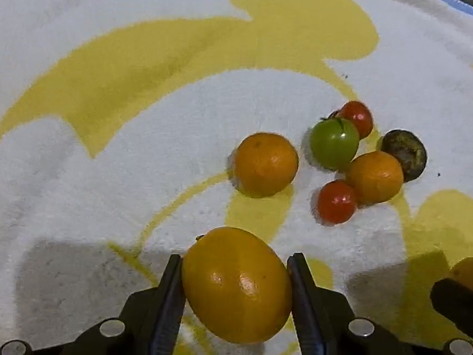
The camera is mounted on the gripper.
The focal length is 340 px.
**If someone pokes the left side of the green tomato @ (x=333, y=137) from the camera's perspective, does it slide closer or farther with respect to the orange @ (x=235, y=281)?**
farther

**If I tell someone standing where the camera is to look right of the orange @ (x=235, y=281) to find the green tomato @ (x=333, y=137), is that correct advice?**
yes

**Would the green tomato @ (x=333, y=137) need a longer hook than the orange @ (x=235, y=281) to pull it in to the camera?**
yes

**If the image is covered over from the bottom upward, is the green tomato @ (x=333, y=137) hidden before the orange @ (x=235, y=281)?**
no

